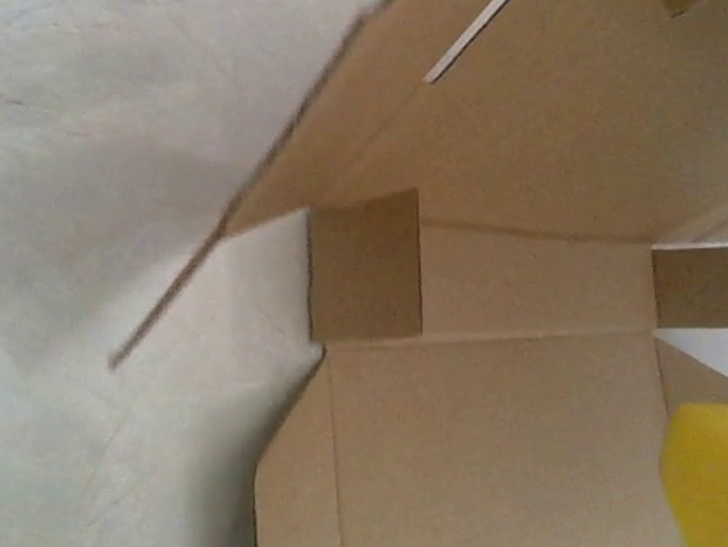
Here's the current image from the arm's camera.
How far left/right must the TCP travel to sit in line with the box at (493,374)?
(A) 5.6 cm to the left
(B) 5.6 cm to the right
(B)
How far must the jaws travel forward to reach the level of the box at (493,374)?
(A) 10.3 cm
(B) 21.3 cm
(C) 90.8 cm
(D) 43.9 cm
(A)
